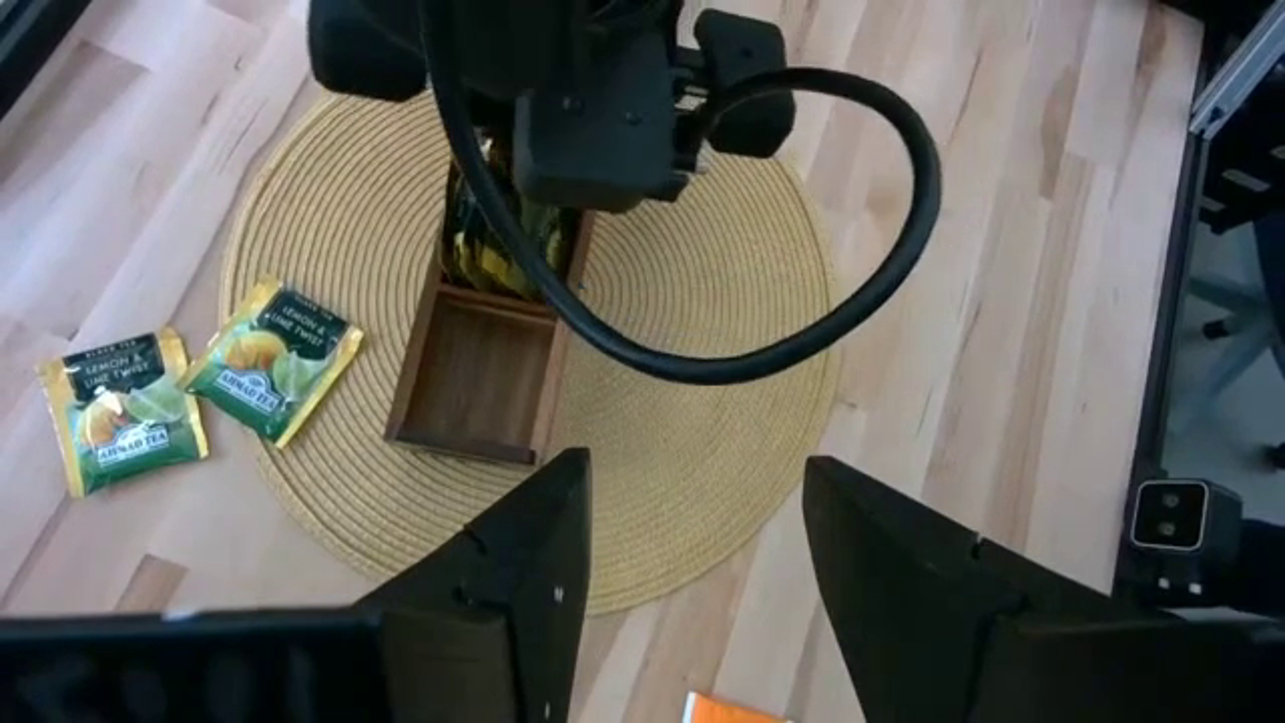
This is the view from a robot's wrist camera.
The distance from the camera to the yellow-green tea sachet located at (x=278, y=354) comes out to 14 inches.
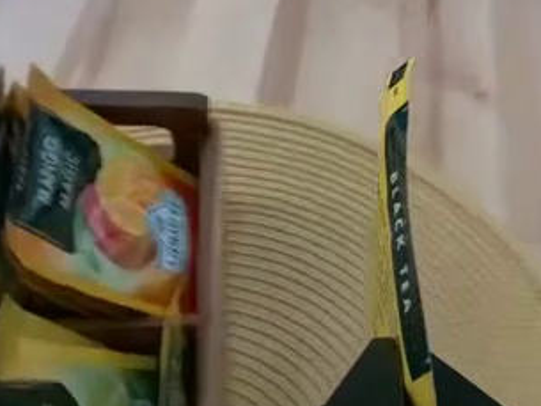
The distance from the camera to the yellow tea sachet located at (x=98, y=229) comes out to 7 inches.
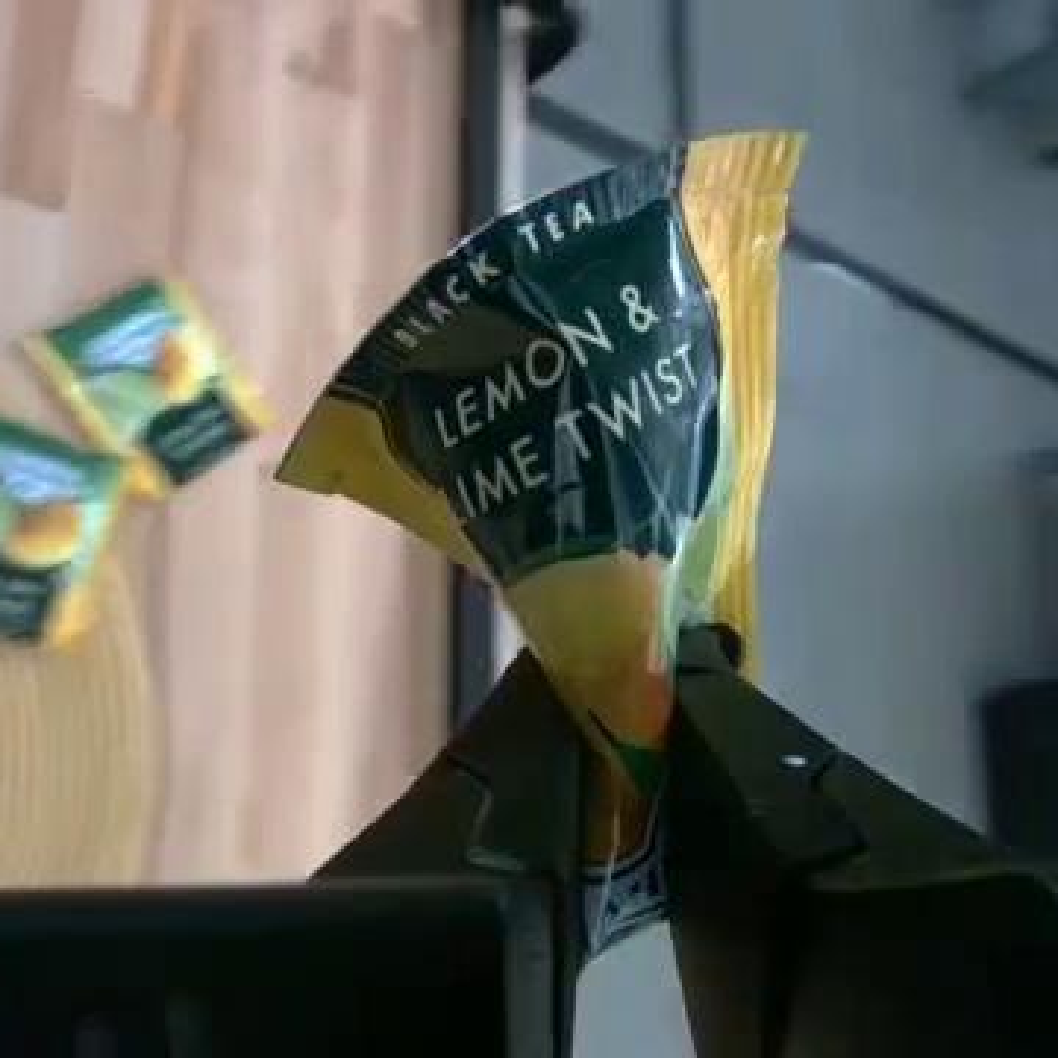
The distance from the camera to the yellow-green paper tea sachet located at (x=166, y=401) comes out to 15 inches.
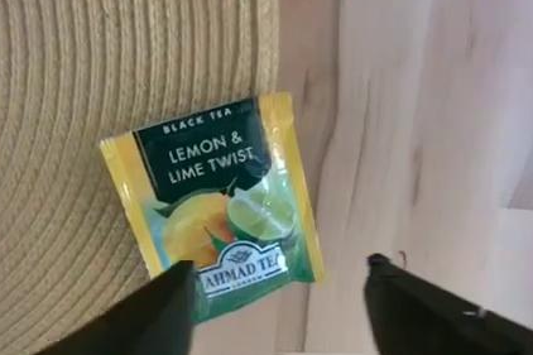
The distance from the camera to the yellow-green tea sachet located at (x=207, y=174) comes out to 5 inches.
